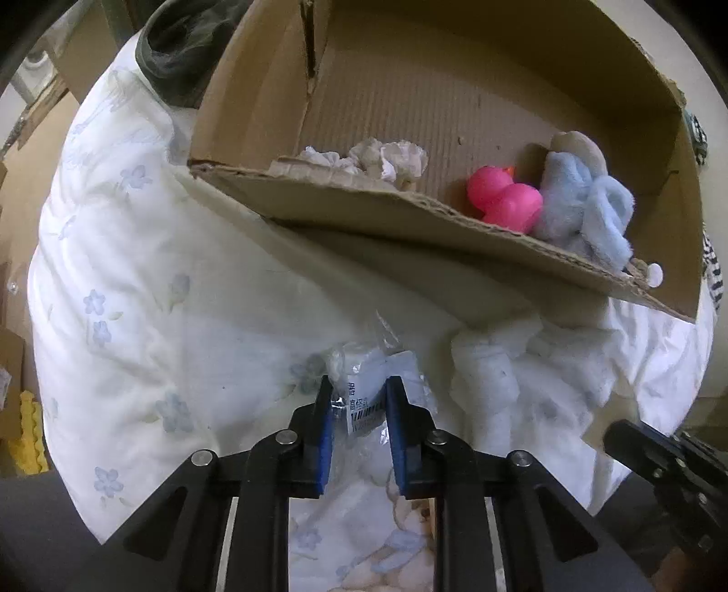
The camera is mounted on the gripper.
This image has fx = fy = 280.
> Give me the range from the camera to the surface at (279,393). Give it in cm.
It's about 11.7 centimeters away.
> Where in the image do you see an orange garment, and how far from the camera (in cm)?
I'd need a view that shows the orange garment, and this one doesn't.
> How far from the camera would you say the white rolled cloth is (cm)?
Estimated at 11.2 centimeters.
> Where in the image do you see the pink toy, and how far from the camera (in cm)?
(505,201), 11.6 centimeters
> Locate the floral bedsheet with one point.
(137,328)
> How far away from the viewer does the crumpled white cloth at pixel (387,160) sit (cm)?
I'd estimate 10.9 centimeters.
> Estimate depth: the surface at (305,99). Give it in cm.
Depth: 12.2 centimeters.
